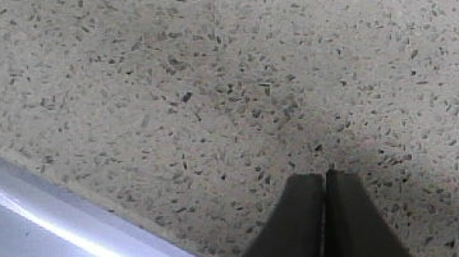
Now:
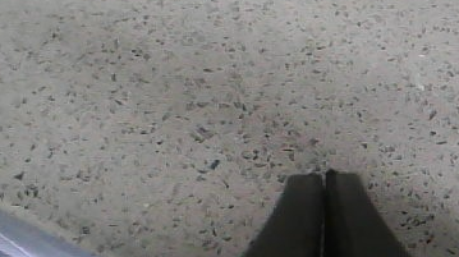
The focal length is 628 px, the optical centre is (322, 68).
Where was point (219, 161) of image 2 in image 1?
[191, 94]
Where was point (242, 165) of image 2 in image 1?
[215, 99]
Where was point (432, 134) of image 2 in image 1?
[413, 74]
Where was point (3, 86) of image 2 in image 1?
out of view
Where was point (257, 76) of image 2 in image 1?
[233, 7]
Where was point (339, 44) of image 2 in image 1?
out of view
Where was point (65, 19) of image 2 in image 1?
out of view
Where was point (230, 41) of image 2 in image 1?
out of view
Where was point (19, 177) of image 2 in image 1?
out of view
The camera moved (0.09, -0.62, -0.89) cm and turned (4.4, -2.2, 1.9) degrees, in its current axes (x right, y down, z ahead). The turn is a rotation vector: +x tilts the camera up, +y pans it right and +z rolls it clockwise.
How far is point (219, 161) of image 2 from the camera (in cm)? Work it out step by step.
In image 1: (191, 94)
Lens distortion: small
Without the rotation = (191, 94) rotated by (-4.4, 2.2, -1.9) degrees = (217, 146)
Disparity in y = 146 − 161 = -15 px
Pixels from centre = 146 − 68 = 78 px
Depth = (focal length × move down − pixels from centre × move ahead) / disparity = (628 × (-0.62) − 78 × (-0.89)) / (-15) = (-389.36 − (-69.42)) / (-15) = -319.94 / (-15) = 21.3 cm
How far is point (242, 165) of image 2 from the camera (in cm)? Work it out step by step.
In image 1: (215, 99)
Lens distortion: small
Without the rotation = (215, 99) rotated by (-4.4, 2.2, -1.9) degrees = (241, 150)
Disparity in y = 150 − 165 = -15 px
Pixels from centre = 150 − 68 = 82 px
Depth = (focal length × move down − pixels from centre × move ahead) / disparity = (628 × (-0.62) − 82 × (-0.89)) / (-15) = (-389.36 − (-72.98)) / (-15) = -316.38 / (-15) = 21.1 cm
